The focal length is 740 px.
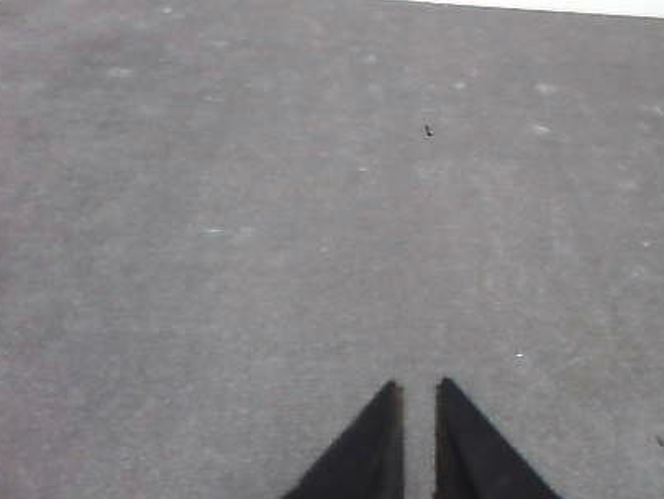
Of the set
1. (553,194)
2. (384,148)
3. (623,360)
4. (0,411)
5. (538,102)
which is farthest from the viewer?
(538,102)

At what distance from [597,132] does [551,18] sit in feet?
0.798

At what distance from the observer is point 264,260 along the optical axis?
35.8 centimetres

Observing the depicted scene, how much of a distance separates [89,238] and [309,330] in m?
0.123

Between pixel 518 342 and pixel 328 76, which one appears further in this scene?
pixel 328 76

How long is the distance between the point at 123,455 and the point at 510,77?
409mm

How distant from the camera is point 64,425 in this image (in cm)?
27.6

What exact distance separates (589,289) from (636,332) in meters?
0.033

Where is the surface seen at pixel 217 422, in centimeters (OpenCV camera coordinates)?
(-4.0, 6.2, 27.6)

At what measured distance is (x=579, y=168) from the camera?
0.441 m

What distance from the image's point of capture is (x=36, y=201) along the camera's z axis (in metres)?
0.397

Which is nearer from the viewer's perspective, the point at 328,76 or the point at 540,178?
the point at 540,178

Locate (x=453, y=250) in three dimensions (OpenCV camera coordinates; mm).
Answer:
(60, 1, 367)

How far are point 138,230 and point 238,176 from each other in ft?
0.229

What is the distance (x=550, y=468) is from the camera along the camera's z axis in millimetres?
257

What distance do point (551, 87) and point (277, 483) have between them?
39.5 centimetres

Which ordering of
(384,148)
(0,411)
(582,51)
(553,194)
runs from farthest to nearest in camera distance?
(582,51), (384,148), (553,194), (0,411)

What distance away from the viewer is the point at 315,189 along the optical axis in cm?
41.3

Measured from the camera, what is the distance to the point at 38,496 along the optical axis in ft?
0.828

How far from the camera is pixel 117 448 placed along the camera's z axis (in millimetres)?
267

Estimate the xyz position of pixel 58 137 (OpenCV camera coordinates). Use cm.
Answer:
(-15.7, -6.6, 45.4)

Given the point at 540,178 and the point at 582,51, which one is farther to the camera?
the point at 582,51

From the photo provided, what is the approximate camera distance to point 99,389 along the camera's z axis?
290 millimetres
